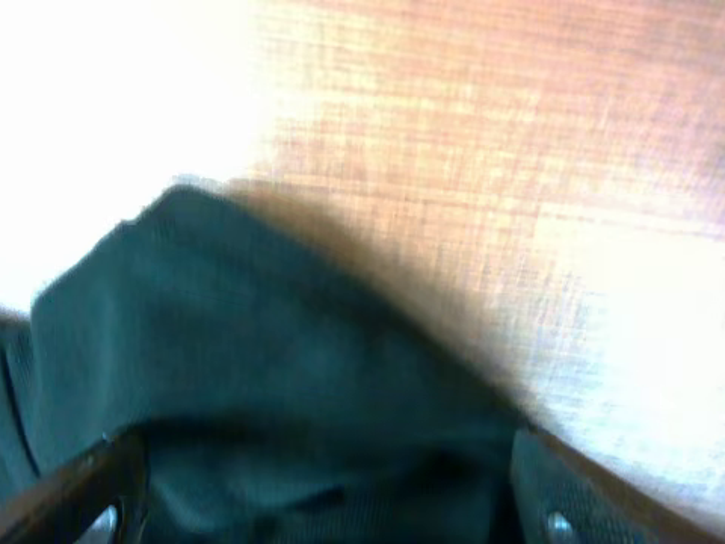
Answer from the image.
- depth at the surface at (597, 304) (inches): 5.2
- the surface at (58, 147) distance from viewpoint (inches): 5.4
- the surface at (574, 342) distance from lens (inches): 5.3
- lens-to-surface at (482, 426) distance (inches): 5.0
